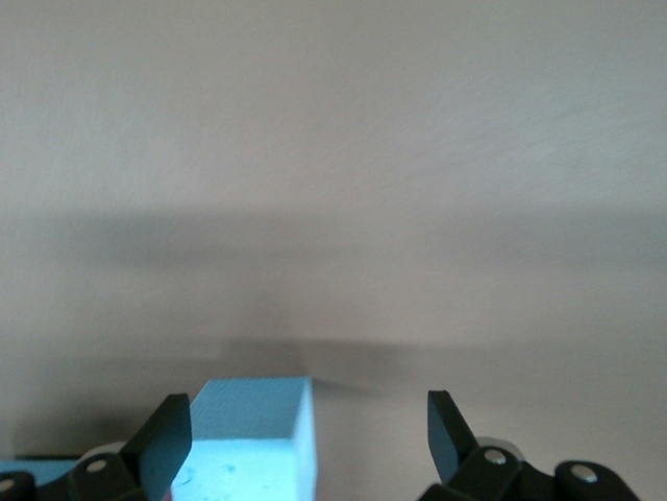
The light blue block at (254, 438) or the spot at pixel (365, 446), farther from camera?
the spot at pixel (365, 446)
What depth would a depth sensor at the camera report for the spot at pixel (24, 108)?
21.7 cm
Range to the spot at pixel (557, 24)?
19.8 cm
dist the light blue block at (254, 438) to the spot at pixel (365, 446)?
9.0 cm
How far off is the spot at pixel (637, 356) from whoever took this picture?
22.1 cm
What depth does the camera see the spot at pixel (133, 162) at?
21.8 cm
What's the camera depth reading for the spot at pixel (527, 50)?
20.0 cm
